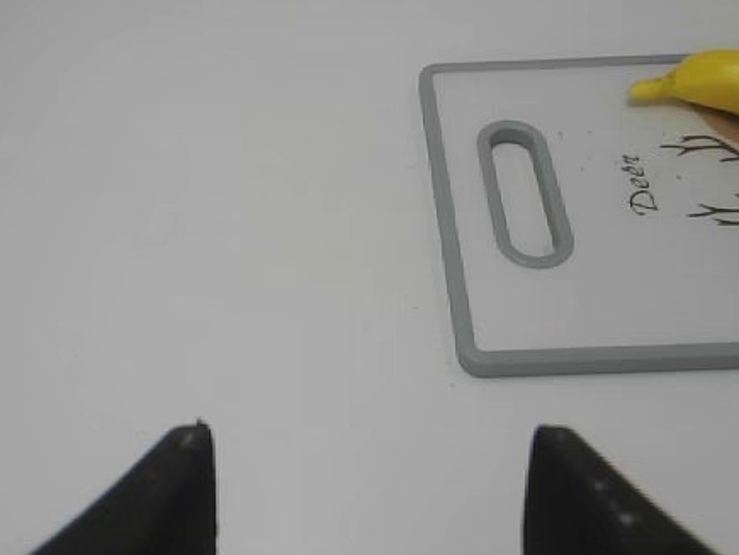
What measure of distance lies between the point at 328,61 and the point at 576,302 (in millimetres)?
238

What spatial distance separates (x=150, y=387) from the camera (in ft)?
1.281

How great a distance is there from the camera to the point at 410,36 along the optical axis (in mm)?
560

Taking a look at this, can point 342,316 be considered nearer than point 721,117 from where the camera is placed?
Yes

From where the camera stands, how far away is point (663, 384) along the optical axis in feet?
1.289

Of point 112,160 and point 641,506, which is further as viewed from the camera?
point 112,160

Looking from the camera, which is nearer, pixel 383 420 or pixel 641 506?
pixel 641 506

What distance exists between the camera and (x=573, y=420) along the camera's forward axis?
381 millimetres

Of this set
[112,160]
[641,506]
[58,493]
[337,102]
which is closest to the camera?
[641,506]

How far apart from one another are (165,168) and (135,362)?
132mm

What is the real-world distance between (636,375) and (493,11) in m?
0.296

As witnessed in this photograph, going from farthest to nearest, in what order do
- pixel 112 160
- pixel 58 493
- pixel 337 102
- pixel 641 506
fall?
pixel 337 102 → pixel 112 160 → pixel 58 493 → pixel 641 506

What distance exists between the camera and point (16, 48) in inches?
21.76

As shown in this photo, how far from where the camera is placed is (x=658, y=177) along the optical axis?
46.9 cm

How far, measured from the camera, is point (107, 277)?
431 millimetres

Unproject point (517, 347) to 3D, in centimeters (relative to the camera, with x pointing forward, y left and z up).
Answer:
(39.9, -7.0, -3.3)

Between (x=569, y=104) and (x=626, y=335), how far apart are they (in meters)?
0.170

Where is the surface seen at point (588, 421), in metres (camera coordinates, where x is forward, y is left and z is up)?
(0.380, -0.099, -0.065)

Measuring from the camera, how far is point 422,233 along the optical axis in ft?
1.477

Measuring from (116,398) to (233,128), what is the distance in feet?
0.626

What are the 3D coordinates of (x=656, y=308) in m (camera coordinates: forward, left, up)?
(0.413, -0.141, -0.015)

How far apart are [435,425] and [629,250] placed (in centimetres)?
14.4

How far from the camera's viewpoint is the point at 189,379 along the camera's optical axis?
0.393m
